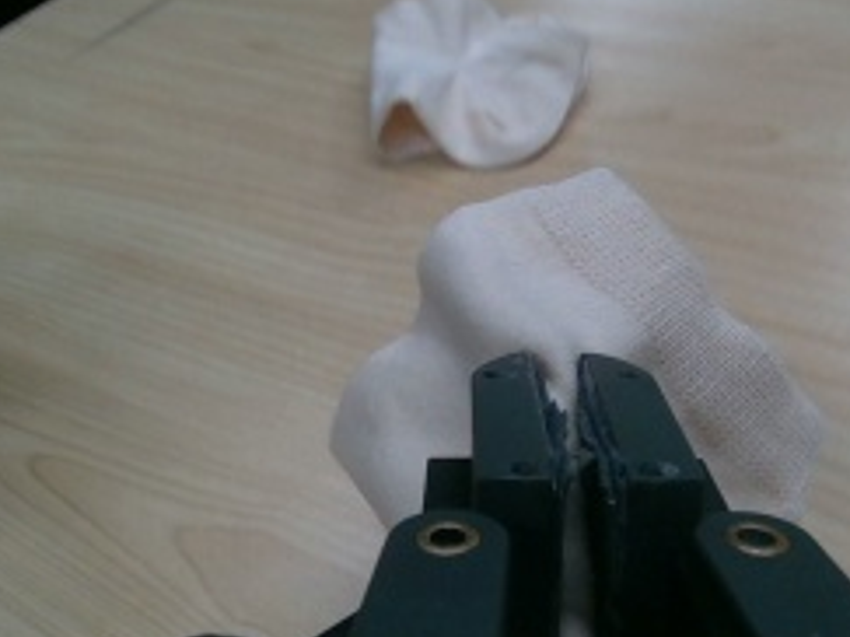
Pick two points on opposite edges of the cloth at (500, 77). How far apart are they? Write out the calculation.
Real span ≈ 8.5 cm
Opposite edges: (371, 65), (583, 85)
Apparent span = sqrt((583 - 371)^2 + (85 - 65)^2) = 213 px
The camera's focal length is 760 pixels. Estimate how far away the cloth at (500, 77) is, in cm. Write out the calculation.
Distance from the camera = focal length * real span / apparent span = 760 * 8.5 / 213 = 30.3 cm
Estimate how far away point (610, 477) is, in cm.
8.0
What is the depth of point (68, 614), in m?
0.187
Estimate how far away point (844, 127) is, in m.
0.278
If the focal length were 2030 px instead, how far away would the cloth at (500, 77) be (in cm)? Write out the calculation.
Distance from the camera = focal length * real span / apparent span = 2030 * 8.5 / 213 = 81.0 cm
